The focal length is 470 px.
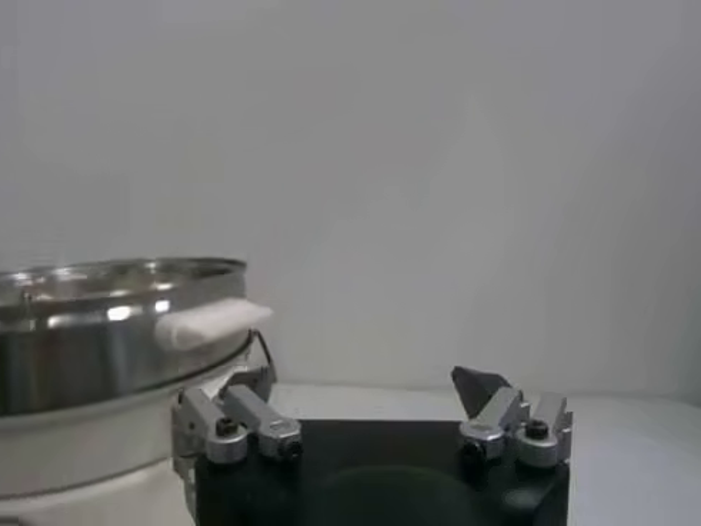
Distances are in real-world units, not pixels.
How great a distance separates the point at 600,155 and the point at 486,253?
18.4cm

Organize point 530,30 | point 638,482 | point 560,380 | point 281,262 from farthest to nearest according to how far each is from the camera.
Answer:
1. point 281,262
2. point 560,380
3. point 530,30
4. point 638,482

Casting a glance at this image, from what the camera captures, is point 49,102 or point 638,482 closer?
point 638,482

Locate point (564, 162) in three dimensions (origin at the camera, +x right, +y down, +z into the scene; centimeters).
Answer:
(27.1, -12.7, 60.3)

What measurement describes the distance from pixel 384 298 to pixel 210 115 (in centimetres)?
36.7

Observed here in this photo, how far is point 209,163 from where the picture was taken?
707 millimetres

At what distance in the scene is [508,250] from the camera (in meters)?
0.64

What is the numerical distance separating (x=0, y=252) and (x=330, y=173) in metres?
0.61

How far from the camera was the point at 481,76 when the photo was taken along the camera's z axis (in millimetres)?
599

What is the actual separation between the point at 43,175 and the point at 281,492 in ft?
2.69

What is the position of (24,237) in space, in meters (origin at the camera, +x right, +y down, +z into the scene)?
(-0.560, -0.043, 0.800)

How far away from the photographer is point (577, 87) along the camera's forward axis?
1.916ft

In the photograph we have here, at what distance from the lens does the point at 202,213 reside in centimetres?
72.9

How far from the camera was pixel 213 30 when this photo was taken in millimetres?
662

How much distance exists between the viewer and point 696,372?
0.60 metres

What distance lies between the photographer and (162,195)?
733mm
